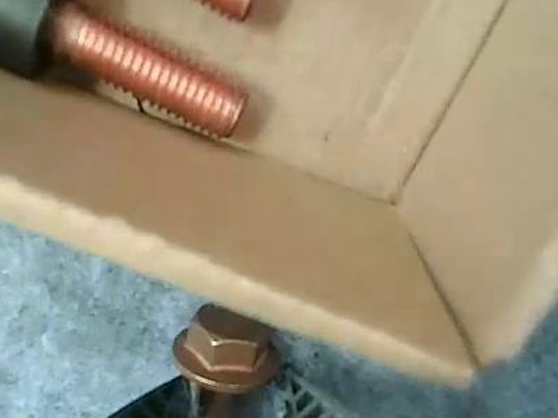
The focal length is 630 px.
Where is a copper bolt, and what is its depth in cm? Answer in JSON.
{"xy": [123, 57], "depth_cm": 9.7}
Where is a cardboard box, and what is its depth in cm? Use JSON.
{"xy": [450, 130], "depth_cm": 10.1}
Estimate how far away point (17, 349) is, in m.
0.13
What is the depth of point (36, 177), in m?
0.07
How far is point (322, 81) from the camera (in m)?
0.11
